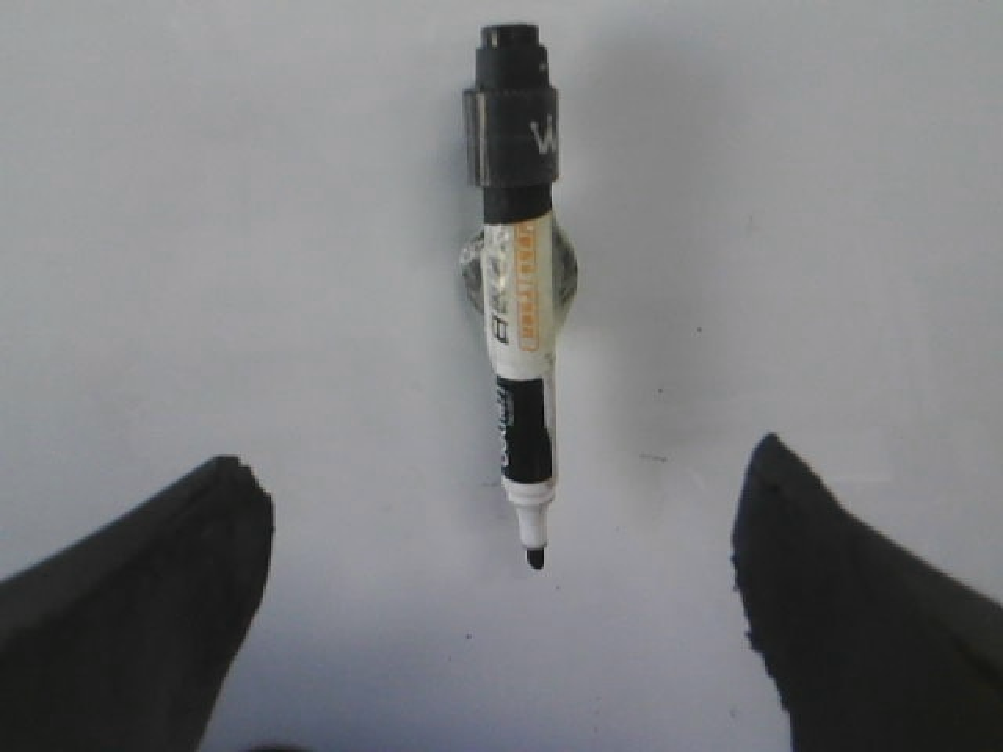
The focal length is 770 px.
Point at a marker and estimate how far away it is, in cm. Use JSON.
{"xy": [521, 270], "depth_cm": 17.4}
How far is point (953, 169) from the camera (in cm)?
19.4
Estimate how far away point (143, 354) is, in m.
0.216
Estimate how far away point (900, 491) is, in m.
0.226
